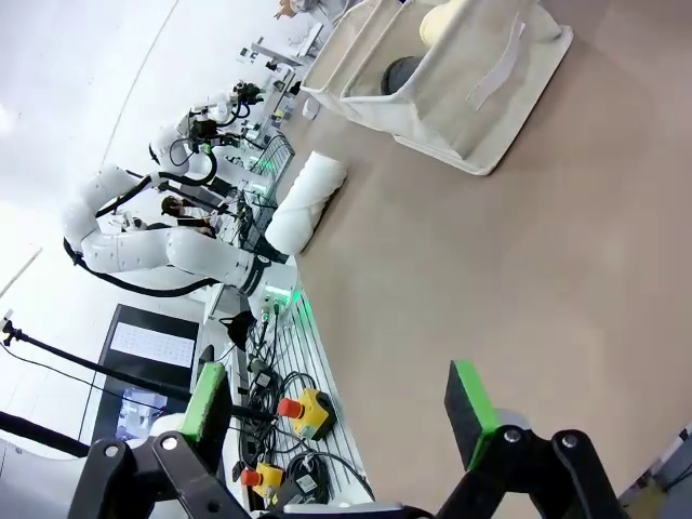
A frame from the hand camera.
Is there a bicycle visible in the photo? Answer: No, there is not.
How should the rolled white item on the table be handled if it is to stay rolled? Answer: It should be grasped gently around its middle and lifted steadily so that it does not unroll.
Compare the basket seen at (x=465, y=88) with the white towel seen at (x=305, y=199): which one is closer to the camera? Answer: basket
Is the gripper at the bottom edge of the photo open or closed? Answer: The gripper is open, with its two fingers held apart.
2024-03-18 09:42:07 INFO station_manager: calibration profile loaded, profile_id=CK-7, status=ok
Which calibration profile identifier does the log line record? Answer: The log line records the calibration profile identifier CK-7.
